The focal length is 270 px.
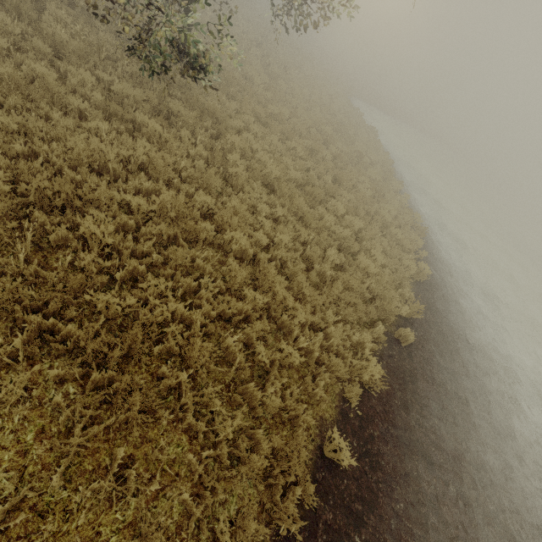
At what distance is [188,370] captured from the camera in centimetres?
396

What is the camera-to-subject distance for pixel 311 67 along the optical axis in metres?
27.5

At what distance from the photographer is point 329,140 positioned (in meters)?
14.2

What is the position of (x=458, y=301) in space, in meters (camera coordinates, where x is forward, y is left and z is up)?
(11.38, -7.88, -1.30)

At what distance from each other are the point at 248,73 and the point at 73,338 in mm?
15627

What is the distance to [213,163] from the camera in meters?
7.56

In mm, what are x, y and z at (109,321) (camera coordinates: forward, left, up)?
(4031, 2400, -750)

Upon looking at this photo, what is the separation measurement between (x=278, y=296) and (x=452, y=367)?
6.46m

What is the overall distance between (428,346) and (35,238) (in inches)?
379

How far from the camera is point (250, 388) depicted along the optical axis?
13.8 feet

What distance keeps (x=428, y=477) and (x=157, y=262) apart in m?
6.64

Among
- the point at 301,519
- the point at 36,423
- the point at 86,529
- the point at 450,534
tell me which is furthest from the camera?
the point at 450,534

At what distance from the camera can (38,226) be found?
4.16 metres

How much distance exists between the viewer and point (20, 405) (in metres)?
2.93

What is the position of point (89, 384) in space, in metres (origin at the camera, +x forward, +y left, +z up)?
(3.29, 2.21, -1.37)

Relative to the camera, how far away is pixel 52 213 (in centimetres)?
444

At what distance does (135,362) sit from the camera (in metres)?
3.89

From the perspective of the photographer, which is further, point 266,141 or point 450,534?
point 266,141

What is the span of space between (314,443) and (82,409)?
3457 millimetres

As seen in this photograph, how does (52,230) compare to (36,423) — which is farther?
(52,230)

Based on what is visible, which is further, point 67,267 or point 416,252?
point 416,252

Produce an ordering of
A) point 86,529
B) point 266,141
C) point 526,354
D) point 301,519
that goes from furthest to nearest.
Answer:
point 526,354, point 266,141, point 301,519, point 86,529
